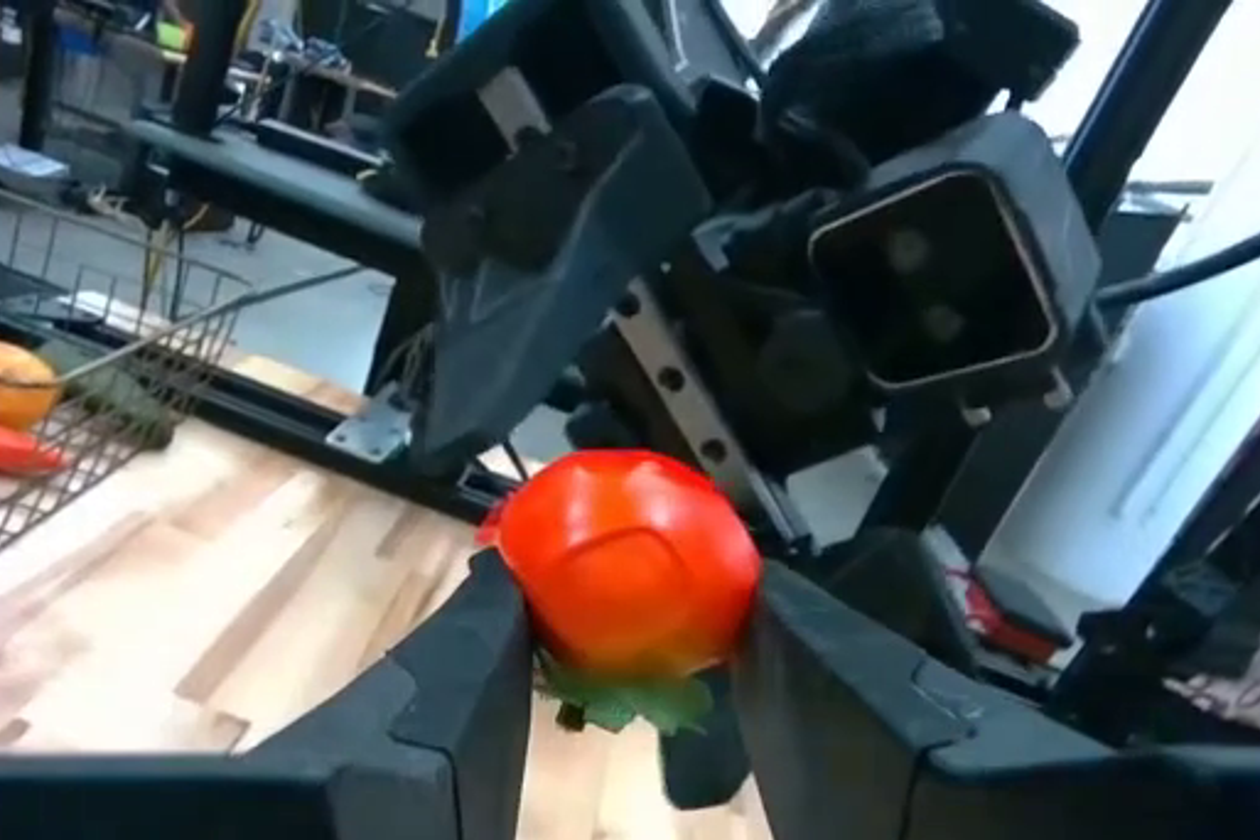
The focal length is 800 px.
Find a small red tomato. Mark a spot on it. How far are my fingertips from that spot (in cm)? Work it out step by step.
Where the fingertips would meet: pixel (633, 588), depth ≈ 11.0 cm
Small red tomato: pixel (620, 536), depth ≈ 9.0 cm
Forward = object depth − fingertip depth = 9.0 − 11.0 = -2.0 cm
Right of the fingertips ≈ -0.3 cm
Down from the fingertips ≈ -0.9 cm
Distance = √(forward² + right² + down²) = √((-2.0)² + (-0.3)² + (-0.9)²) = 2.2 cm
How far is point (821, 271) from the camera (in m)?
0.176
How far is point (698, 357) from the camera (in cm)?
18.2
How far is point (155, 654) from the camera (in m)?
0.399
